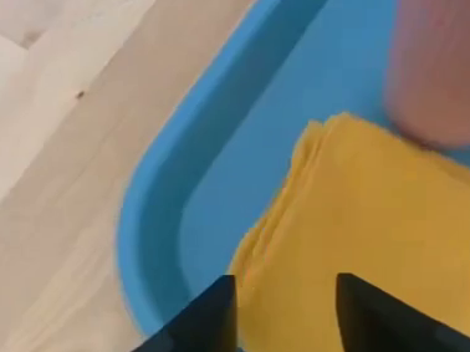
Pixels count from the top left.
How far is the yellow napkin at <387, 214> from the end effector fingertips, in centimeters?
9.0 centimeters.
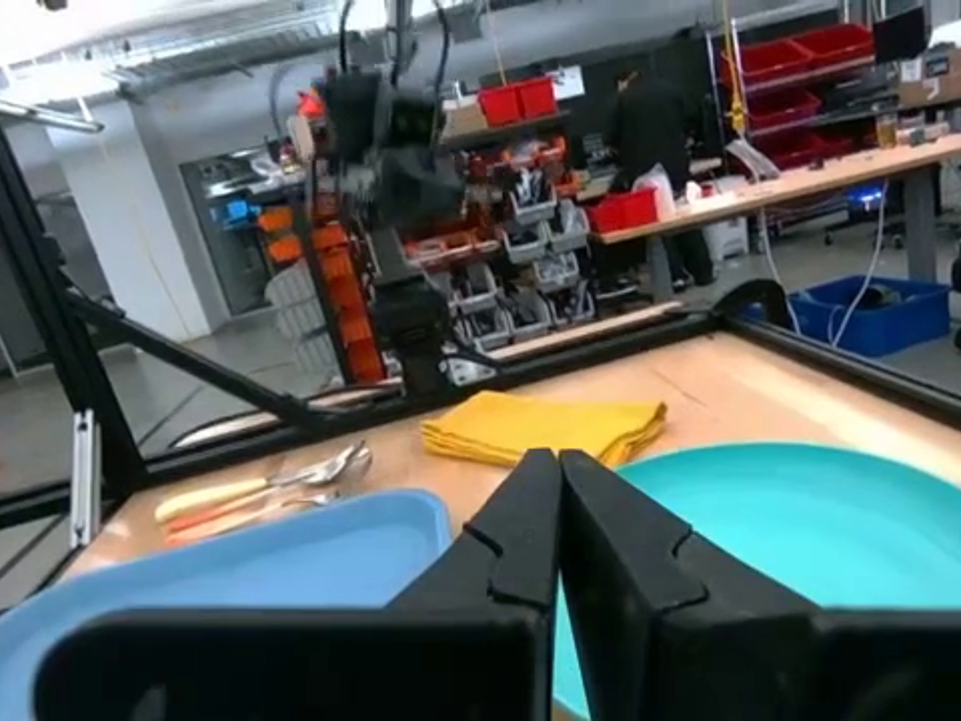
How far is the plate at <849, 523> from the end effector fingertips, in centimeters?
31.8 centimeters.
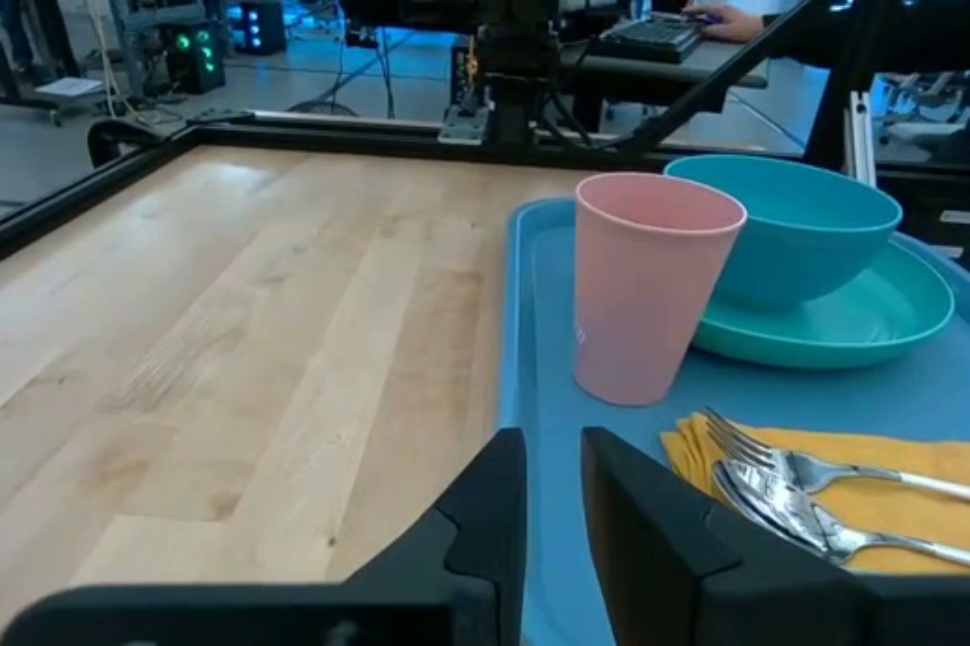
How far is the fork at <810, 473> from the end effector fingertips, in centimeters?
23.1 centimeters.
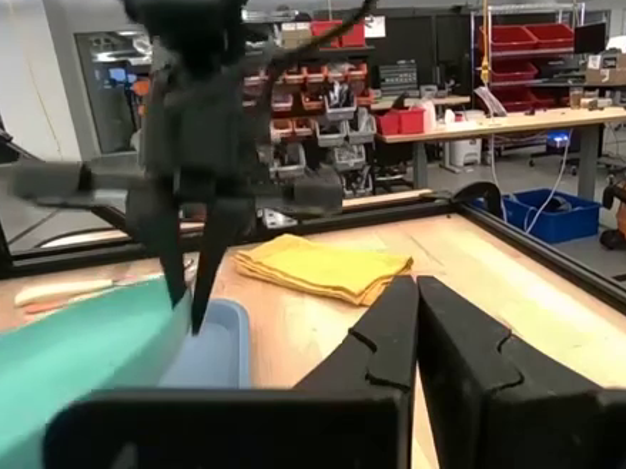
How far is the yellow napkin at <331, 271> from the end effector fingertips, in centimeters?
44.5 centimeters.
